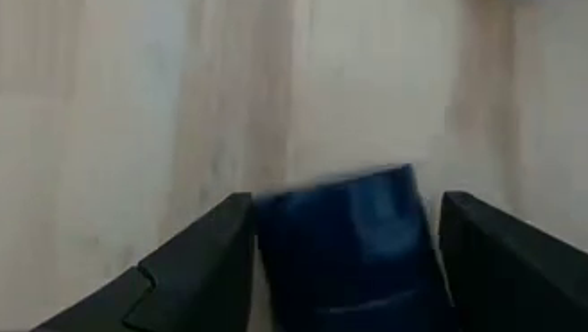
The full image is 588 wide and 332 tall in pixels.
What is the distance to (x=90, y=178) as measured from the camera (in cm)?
11.7

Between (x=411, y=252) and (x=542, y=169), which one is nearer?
(x=411, y=252)

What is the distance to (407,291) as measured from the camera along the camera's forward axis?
92 mm

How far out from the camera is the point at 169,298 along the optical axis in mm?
66

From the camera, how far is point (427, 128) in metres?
0.117

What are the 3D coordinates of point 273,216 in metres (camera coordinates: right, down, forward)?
(-0.003, 0.008, 0.098)

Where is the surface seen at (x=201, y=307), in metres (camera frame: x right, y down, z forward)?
(-0.011, 0.016, 0.069)

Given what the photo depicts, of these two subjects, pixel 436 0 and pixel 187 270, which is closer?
pixel 187 270

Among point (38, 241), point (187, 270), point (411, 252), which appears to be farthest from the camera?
point (38, 241)

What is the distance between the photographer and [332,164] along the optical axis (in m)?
0.116

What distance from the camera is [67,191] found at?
11.6 centimetres

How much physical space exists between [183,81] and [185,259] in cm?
5.2

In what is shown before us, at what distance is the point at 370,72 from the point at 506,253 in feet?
0.167

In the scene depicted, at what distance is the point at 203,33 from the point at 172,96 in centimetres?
1.5

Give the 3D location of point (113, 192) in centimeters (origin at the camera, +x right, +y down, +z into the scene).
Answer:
(-3.6, 0.5, 11.6)

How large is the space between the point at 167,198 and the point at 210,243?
37mm

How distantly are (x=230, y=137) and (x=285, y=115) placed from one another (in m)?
0.012

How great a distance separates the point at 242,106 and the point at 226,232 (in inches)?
1.53

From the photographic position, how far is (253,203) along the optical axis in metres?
0.101

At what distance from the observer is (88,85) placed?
119mm

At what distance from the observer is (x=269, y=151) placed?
0.117m

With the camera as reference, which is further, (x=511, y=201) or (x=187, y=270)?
(x=511, y=201)

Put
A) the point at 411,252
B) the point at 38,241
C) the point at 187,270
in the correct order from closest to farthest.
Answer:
the point at 187,270 → the point at 411,252 → the point at 38,241
